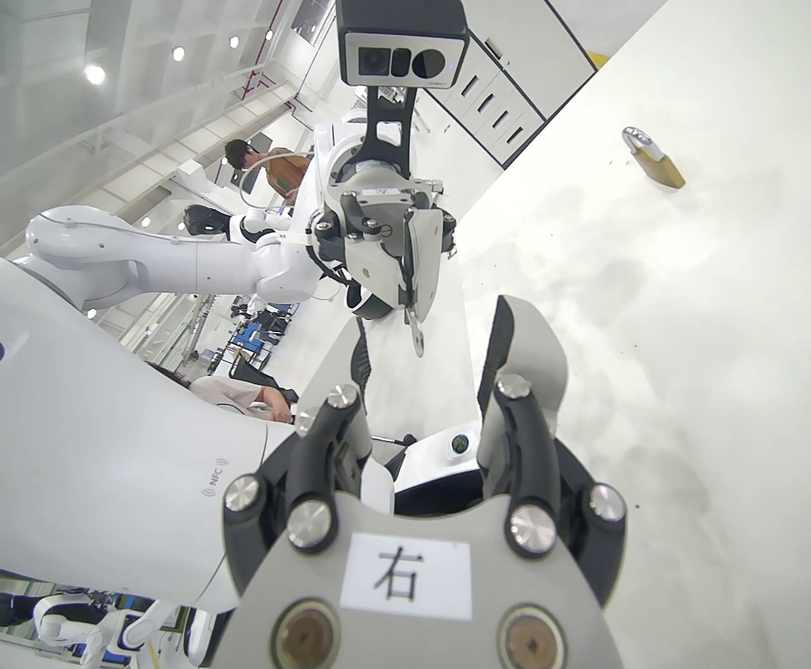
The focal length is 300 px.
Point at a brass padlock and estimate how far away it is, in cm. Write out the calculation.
Location: (652, 158)
Opposite edges: (627, 126), (676, 189)
Span in pixels = √((676 − 627)² + (189 − 126)²) = 80 px
Real span ≈ 6.8 cm
Distance = focal length × real span / span in pixels = 300 × 6.8 / 80 = 25.5 cm
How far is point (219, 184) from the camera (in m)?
5.132
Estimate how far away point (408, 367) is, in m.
2.245
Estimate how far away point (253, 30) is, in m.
4.755
